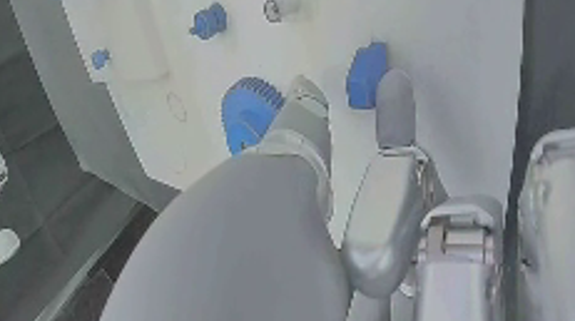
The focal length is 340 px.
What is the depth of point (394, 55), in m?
0.14
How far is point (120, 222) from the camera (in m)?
1.26
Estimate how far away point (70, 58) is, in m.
0.36
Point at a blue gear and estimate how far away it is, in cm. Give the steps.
Location: (250, 108)
Edges: (227, 144), (264, 82)
Span in the image = sqrt((264 - 227)^2 + (144 - 82)^2) = 72 px
True span: about 4.3 cm
Distance from the camera = focal length * true span / span in the image = 340 * 4.3 / 72 = 20.3 cm
